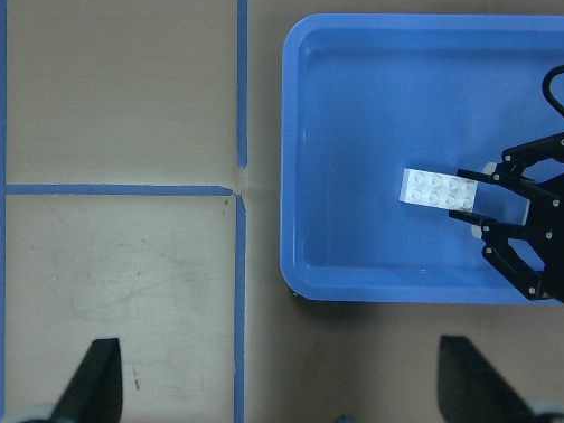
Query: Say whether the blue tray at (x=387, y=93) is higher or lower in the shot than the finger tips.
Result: Higher
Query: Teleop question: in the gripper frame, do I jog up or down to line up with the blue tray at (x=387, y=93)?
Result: Up
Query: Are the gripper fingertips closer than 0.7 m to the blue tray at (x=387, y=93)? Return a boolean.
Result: True
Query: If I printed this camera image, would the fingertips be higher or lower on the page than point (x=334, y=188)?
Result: Lower
